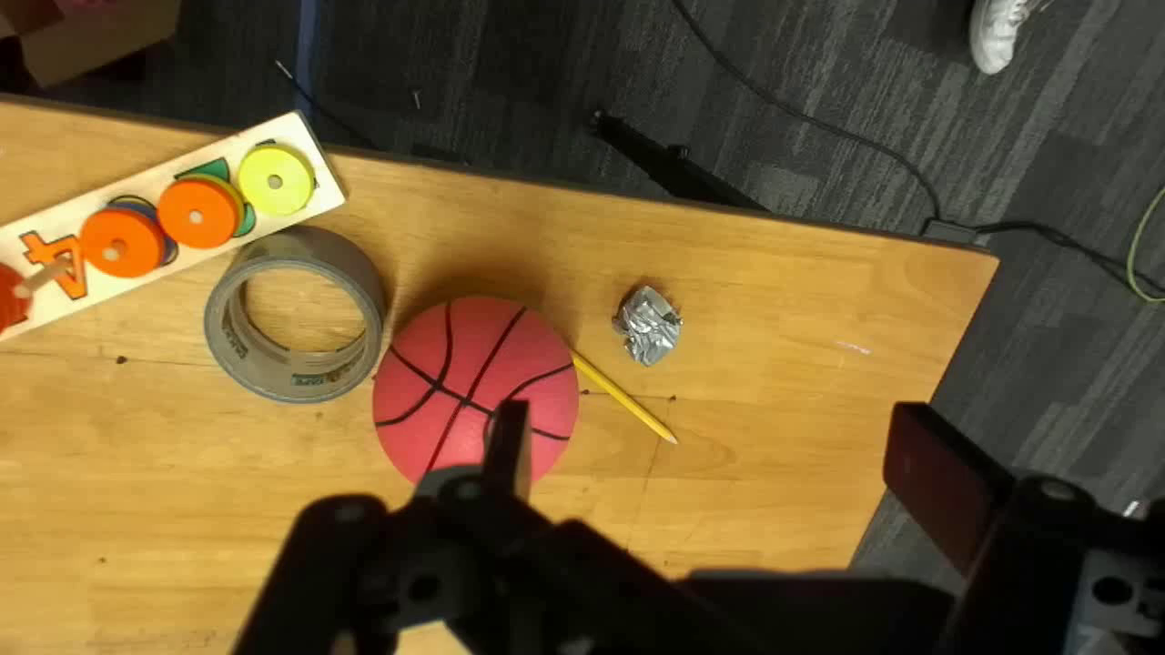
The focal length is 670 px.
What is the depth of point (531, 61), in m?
1.225
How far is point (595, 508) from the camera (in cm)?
54.0
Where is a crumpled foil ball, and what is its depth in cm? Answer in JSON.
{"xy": [649, 325], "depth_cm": 44.6}
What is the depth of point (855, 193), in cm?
148.6
